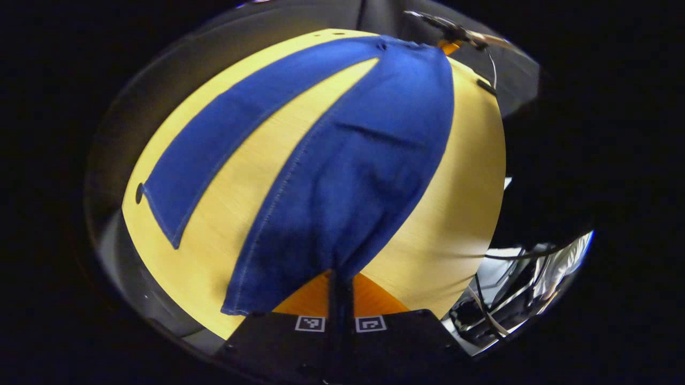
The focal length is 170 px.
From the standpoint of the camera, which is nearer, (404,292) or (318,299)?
(318,299)

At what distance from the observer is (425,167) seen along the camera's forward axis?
0.177 m

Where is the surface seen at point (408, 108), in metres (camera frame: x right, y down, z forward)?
(0.091, -0.134, 0.193)

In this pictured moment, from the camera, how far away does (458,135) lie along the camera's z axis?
0.190 metres

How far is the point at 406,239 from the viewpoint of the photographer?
0.166m

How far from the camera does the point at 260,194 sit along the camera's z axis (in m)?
0.177

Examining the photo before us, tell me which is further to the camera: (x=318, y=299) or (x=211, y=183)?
(x=211, y=183)

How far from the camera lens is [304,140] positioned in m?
0.190

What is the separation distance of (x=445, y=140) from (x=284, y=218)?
0.227 meters

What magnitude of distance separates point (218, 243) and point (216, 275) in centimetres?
5.5

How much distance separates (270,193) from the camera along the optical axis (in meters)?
0.177

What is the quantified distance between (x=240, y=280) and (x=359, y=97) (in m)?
0.307

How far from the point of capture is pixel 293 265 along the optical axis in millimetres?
157

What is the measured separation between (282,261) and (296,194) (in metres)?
0.082

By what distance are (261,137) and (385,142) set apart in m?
0.155

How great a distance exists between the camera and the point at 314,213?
167 millimetres

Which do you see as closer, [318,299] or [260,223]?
[318,299]

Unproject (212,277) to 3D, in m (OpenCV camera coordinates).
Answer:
(-0.176, 0.127, 0.157)

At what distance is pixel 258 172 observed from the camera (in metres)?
0.183

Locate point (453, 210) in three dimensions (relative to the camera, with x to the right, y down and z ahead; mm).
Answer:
(133, 20, 174)

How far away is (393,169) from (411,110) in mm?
109
